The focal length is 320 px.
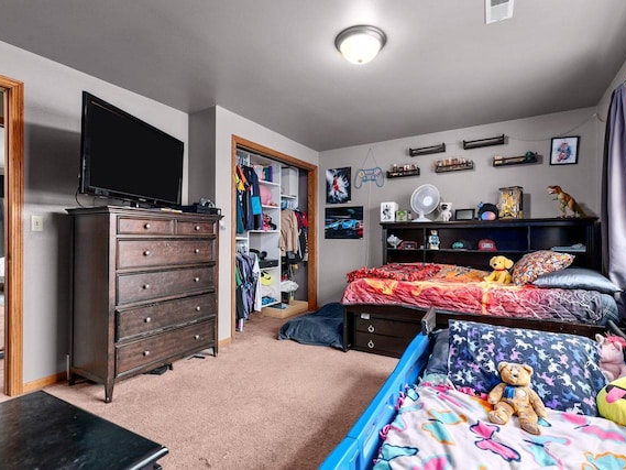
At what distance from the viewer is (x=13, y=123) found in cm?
228

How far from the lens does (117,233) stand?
2.19 m

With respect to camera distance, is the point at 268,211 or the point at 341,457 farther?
the point at 268,211

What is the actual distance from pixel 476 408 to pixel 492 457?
12.6 inches

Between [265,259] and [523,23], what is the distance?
366 centimetres

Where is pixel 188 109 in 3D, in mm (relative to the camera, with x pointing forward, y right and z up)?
(3345, -1268, 1284)

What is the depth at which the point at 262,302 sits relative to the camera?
4.36 m

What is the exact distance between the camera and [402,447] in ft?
3.31

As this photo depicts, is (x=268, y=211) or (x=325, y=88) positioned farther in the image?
(x=268, y=211)

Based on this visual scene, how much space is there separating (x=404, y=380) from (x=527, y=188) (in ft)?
9.87

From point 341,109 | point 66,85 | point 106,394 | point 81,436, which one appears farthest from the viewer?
point 341,109

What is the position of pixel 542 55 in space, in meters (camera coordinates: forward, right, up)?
(2.26, 1.65, 1.29)

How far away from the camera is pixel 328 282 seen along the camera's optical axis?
475 cm

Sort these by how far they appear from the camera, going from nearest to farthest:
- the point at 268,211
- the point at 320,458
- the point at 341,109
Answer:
the point at 320,458 → the point at 341,109 → the point at 268,211

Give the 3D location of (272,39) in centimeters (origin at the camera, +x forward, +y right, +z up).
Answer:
(212, -26, 128)

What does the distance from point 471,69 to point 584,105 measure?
1.56 m

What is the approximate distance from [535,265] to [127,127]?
3411 millimetres

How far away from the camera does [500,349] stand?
4.82ft

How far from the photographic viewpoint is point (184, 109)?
3347 mm

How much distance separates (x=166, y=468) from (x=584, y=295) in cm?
277

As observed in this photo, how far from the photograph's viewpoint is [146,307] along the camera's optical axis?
2.37m

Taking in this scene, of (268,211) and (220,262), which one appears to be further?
(268,211)

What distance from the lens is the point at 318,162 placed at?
4.85 m
